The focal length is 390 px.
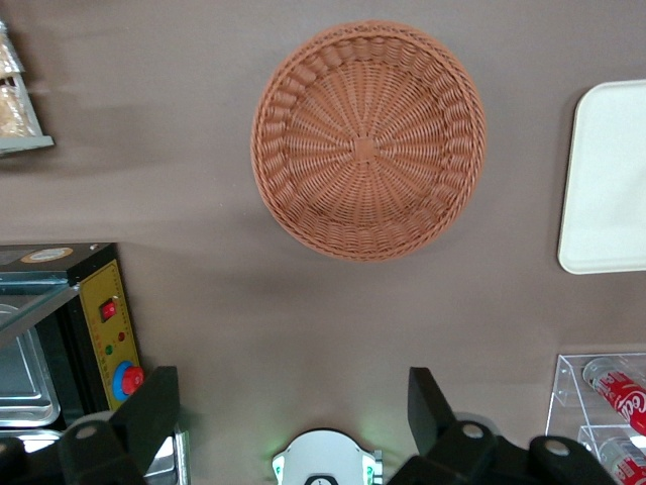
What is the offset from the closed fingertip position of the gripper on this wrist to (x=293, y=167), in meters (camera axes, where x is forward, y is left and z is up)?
(0.378, 0.033, 0.164)

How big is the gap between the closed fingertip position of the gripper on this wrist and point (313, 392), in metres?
0.551

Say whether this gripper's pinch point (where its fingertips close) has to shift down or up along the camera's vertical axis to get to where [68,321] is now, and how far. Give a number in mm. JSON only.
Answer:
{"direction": "down", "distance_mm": 47}

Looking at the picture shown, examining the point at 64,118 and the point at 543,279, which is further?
the point at 543,279

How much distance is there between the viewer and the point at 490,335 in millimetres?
631

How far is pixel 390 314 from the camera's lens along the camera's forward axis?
0.625 meters

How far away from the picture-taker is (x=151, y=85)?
20.68 inches

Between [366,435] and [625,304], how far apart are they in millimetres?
476

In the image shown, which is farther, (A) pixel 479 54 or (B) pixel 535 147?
(B) pixel 535 147

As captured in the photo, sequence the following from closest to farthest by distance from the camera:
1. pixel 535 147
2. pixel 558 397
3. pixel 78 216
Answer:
pixel 535 147
pixel 78 216
pixel 558 397

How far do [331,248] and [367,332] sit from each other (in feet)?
0.591

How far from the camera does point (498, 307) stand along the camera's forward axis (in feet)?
2.016

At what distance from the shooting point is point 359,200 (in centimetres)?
55.2

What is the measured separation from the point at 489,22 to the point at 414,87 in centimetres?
11.9

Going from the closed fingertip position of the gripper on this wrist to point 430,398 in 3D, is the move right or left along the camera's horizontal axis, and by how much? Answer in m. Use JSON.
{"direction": "right", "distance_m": 0.045}

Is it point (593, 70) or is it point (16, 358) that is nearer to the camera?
point (593, 70)

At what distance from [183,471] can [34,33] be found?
715 mm

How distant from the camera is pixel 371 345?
0.644 metres

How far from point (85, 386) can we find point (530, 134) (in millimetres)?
719

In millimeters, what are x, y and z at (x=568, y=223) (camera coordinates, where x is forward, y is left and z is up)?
(566, -353, 35)

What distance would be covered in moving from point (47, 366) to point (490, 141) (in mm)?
688

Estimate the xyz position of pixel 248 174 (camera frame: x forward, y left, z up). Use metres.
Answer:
(0.559, 0.110, 0.105)

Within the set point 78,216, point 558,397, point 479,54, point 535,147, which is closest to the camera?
point 479,54

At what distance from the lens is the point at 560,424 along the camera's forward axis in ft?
2.240

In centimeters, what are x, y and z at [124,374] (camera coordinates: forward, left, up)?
(62.2, 32.2, -20.2)

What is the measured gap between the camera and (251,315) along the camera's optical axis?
0.634m

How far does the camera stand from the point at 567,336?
2.058ft
